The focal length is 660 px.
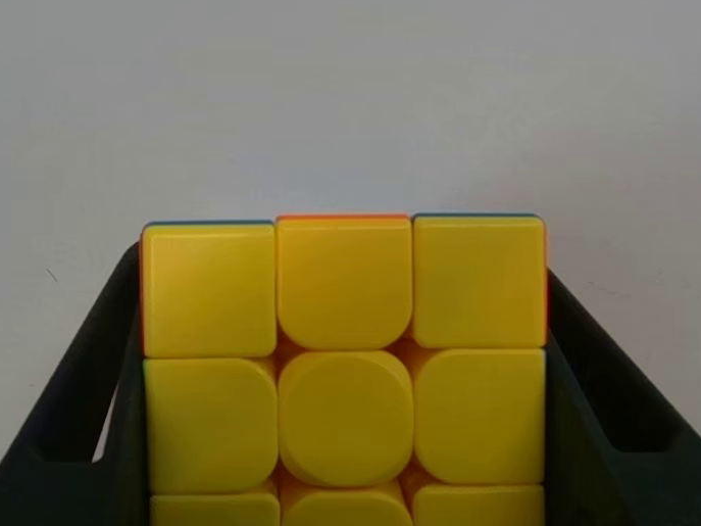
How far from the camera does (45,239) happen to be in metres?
0.158

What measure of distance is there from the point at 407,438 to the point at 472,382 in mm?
13

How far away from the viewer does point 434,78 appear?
0.158 metres

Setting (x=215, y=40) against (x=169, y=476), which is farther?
(x=215, y=40)

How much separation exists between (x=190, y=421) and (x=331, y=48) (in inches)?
3.95

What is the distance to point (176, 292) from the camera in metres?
0.095

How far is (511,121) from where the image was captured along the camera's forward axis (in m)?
0.157

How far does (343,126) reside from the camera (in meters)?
0.158

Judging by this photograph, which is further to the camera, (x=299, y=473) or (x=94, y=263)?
(x=94, y=263)

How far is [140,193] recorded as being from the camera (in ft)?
0.520

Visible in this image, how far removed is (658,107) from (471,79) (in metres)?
0.042

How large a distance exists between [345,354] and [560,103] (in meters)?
0.092

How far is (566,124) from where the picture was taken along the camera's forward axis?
0.514 ft

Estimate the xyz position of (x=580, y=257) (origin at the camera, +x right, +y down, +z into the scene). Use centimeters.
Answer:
(5.1, -0.1, 15.5)

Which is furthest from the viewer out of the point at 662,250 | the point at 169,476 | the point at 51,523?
the point at 662,250

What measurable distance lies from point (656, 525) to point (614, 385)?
0.091 ft

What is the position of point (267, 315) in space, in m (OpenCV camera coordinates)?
(-0.012, 0.008, 0.095)

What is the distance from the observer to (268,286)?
0.314 ft

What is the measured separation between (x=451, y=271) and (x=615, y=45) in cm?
9.0

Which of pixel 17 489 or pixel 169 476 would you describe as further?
pixel 169 476

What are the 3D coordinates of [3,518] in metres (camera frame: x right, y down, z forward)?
(-0.038, 0.028, 0.068)

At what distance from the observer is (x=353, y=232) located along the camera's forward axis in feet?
0.316

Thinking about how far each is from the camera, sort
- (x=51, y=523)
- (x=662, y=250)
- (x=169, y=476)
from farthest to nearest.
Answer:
(x=662, y=250)
(x=169, y=476)
(x=51, y=523)
